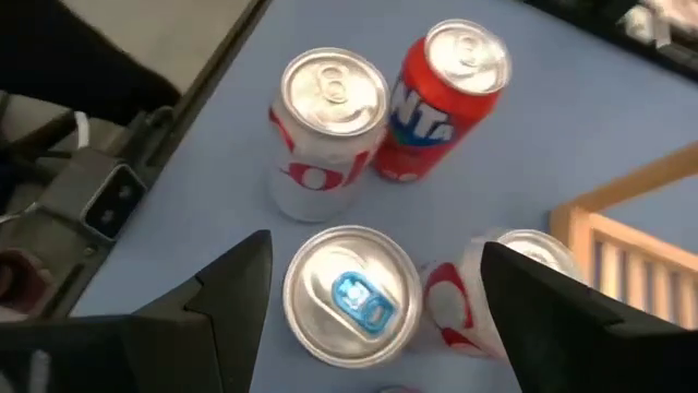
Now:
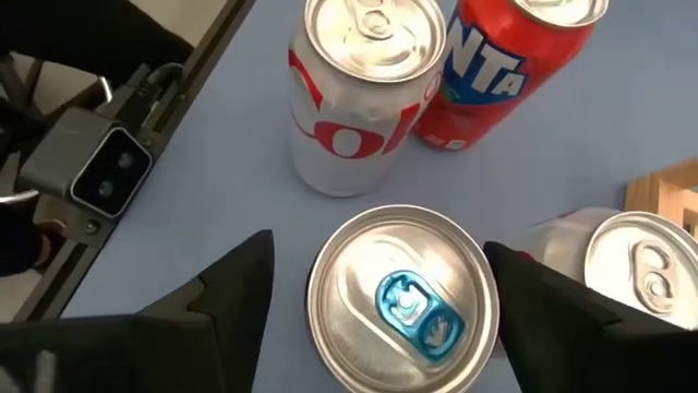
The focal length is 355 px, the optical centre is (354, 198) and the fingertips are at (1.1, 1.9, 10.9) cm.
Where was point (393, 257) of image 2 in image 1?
[345, 262]
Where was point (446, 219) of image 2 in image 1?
[384, 237]
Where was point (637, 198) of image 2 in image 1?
[558, 221]
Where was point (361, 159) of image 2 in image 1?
[326, 191]
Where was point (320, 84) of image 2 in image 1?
[293, 135]
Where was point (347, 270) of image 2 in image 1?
[311, 271]
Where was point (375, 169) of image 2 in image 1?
[338, 198]
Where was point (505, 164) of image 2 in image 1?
[449, 193]
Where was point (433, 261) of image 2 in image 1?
[374, 265]
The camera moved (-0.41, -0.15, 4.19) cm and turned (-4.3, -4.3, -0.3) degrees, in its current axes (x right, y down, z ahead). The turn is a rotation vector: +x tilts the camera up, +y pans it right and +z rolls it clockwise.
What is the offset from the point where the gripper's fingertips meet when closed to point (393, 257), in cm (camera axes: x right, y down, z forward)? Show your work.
Same point in image 1: (345, 262)
Lens distortion: small
Without the rotation = (345, 262) rotated by (4.3, 4.3, 0.3) degrees = (371, 235)
Shift in x = 371 - 393 = -22 px
Pixels from centre = 371 - 354 = 17 px
Depth = (focal length * move right - pixels from centre * move ahead) / shift = (355 * (-0.41) - 17 * 4.19) / (-22) = (-145.55 - 71.23) / (-22) = -216.78 / (-22) = 9.9 cm
Right of the camera = (x - centre x) * depth / focal length = (393 - 354) * 9.9 / 355 = 1.1 cm
Down from the camera = (y - centre y) * depth / focal length = (257 - 198) * 9.9 / 355 = 1.6 cm
From the fingertips = (right, down, depth) - fingertips = (1.1, 1.6, 9.9) - (1.1, 1.9, 10.9) = (0.0, -0.3, -1.0) cm
Between the fingers? yes
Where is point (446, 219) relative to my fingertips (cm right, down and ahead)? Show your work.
Same point in image 1: (384, 237)
Lens distortion: small
Without the rotation = (384, 237) rotated by (4.3, 4.3, 0.3) degrees = (411, 211)
Shift in x = 411 - 446 = -35 px
Pixels from centre = 411 - 354 = 57 px
Depth = (focal length * move right - pixels from centre * move ahead) / shift = (355 * (-0.41) - 57 * 4.19) / (-35) = (-145.55 - 238.83) / (-35) = -384.38 / (-35) = 11.0 cm
Right of the camera = (x - centre x) * depth / focal length = (446 - 354) * 11.0 / 355 = 2.9 cm
Down from the camera = (y - centre y) * depth / focal length = (219 - 198) * 11.0 / 355 = 0.7 cm
From the fingertips = (right, down, depth) - fingertips = (2.9, 0.7, 11.0) - (1.1, 1.9, 10.9) = (1.8, -1.2, 0.1) cm
Between the fingers? maybe
